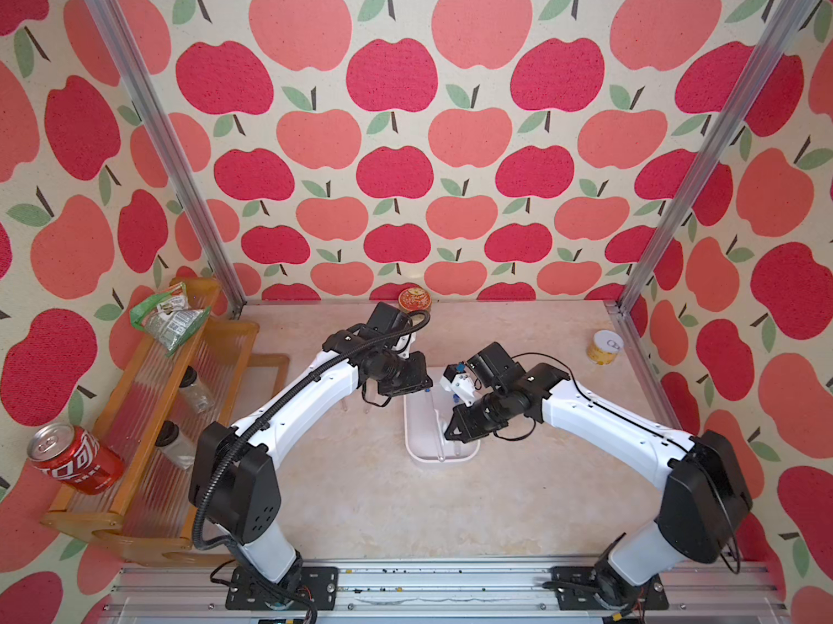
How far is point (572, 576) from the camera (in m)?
0.761
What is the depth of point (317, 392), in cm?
53.0
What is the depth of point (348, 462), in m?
0.916
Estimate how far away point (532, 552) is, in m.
0.797
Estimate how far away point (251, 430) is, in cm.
46.9
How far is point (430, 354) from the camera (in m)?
1.108
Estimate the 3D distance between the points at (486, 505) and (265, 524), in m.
0.512
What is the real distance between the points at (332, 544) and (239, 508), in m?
0.425
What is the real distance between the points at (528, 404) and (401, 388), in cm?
23.9
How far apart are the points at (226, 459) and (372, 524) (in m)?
0.483
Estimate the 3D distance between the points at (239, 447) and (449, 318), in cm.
83.3
